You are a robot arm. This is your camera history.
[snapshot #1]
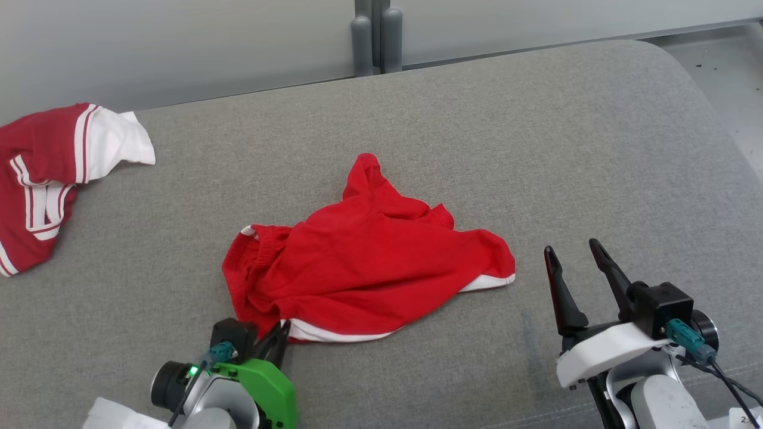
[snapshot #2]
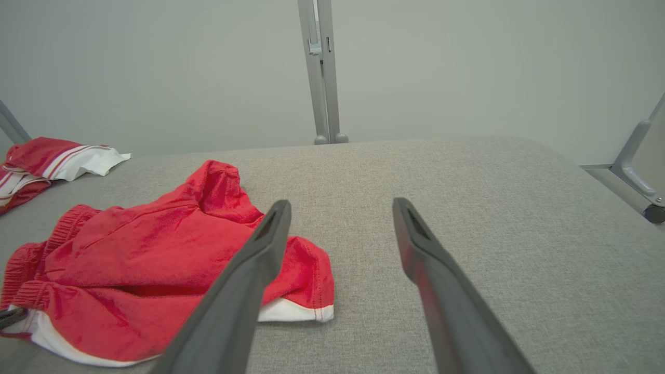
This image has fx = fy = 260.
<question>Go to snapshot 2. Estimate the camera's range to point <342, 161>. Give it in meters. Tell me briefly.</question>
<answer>It's roughly 0.391 m from the lens.</answer>
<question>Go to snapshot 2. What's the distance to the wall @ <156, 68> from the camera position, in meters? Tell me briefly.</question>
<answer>Roughly 0.639 m.</answer>
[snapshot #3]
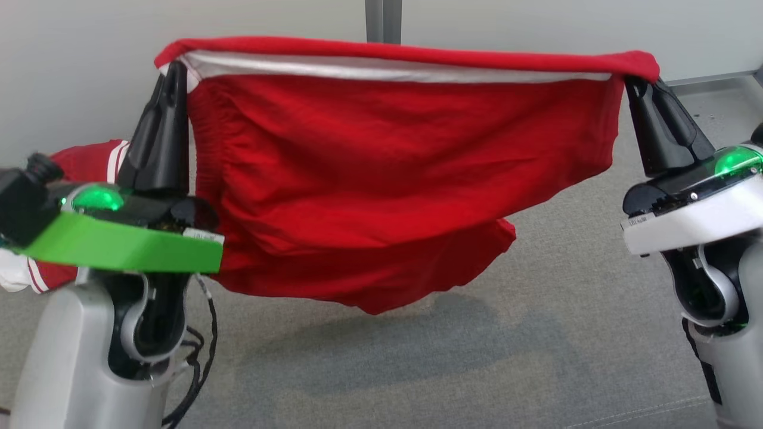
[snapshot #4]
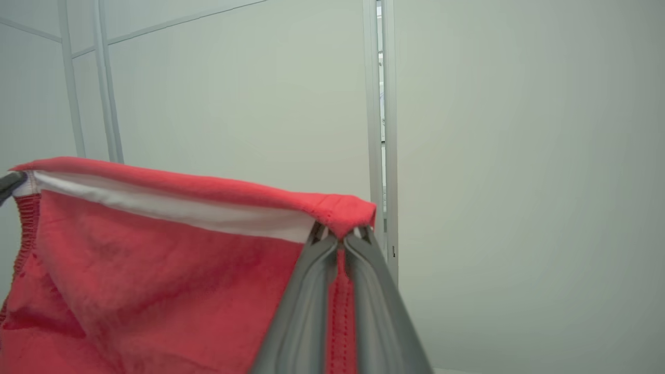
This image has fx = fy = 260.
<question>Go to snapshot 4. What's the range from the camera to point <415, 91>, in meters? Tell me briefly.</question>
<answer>Maybe 0.666 m.</answer>
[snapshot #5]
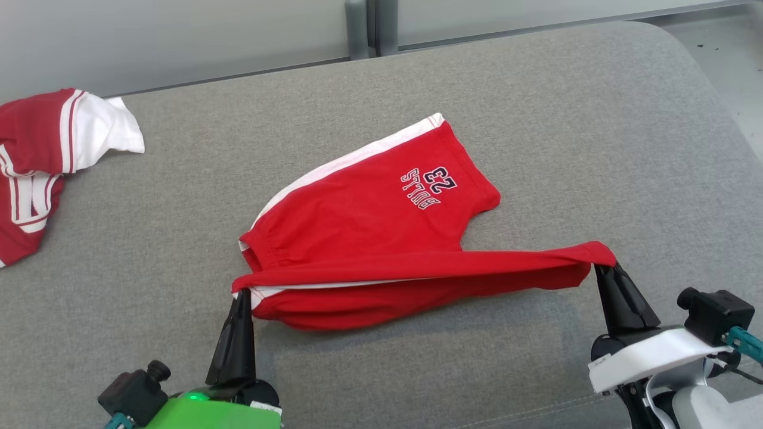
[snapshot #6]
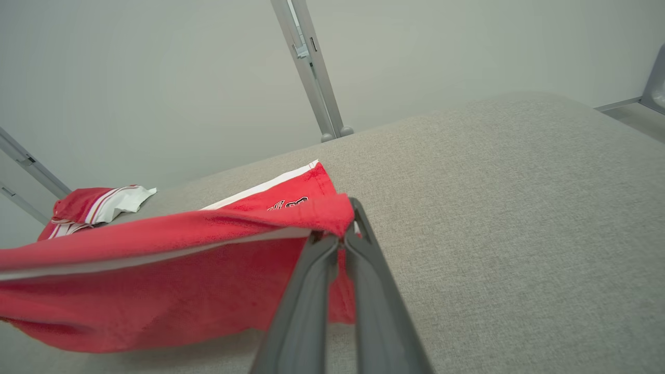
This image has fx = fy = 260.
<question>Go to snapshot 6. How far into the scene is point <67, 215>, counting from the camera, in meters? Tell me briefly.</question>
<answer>That's 0.438 m.</answer>
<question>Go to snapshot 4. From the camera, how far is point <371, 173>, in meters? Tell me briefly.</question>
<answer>Roughly 0.715 m from the viewpoint.</answer>
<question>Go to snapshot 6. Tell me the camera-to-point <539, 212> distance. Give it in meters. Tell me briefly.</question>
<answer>It's about 0.228 m away.</answer>
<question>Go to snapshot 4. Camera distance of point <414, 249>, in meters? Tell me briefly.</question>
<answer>The depth is 0.705 m.</answer>
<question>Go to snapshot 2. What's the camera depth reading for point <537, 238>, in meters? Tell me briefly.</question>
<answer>0.251 m, roughly.</answer>
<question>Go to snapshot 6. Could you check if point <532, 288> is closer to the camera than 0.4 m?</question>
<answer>yep</answer>
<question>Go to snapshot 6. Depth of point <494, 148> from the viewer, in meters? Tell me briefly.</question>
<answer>The camera is 0.311 m from point <494, 148>.</answer>
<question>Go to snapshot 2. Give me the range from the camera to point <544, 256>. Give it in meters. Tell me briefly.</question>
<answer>That's 0.235 m.</answer>
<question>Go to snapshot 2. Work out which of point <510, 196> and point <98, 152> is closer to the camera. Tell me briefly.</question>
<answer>Point <510, 196> is closer.</answer>
